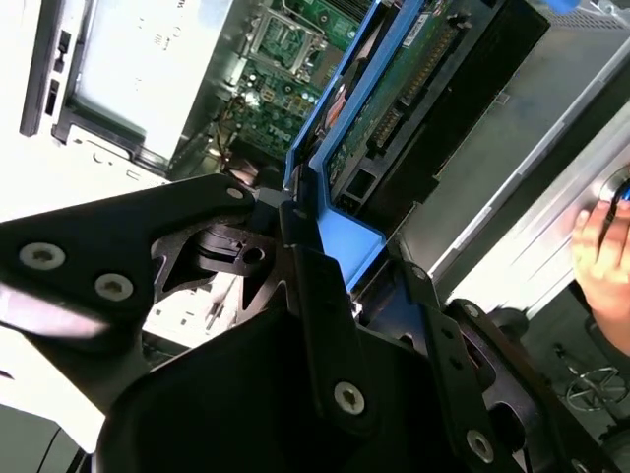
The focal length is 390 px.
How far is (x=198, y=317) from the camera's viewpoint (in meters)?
0.569

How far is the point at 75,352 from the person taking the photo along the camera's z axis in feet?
0.212

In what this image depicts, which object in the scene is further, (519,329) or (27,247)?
(519,329)

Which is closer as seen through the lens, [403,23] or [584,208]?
[403,23]

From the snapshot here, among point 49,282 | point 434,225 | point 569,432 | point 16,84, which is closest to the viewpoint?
point 49,282

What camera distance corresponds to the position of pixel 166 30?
0.254m

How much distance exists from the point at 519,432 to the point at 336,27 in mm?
380

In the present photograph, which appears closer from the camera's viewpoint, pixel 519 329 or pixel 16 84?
pixel 16 84

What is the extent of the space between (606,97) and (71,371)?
328mm

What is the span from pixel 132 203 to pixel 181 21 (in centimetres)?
21.7

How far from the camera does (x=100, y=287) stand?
6.6 cm

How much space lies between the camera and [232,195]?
108mm

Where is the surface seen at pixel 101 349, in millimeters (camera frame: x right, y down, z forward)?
(-36, 19, 66)

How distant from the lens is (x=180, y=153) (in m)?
0.323

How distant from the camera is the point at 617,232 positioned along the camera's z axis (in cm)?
45.0

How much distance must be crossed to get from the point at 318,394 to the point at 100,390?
0.035 metres

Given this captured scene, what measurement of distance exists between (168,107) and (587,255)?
1.653 feet

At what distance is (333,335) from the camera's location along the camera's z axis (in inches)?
3.02

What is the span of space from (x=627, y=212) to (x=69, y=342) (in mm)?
557

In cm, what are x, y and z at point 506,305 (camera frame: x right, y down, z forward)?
(28.2, 10.4, 56.7)

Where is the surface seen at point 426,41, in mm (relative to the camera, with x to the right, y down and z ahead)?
(34, -58, 117)

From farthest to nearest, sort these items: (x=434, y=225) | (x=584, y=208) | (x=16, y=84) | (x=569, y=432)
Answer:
(x=584, y=208) > (x=434, y=225) > (x=16, y=84) > (x=569, y=432)

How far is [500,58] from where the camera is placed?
110 millimetres
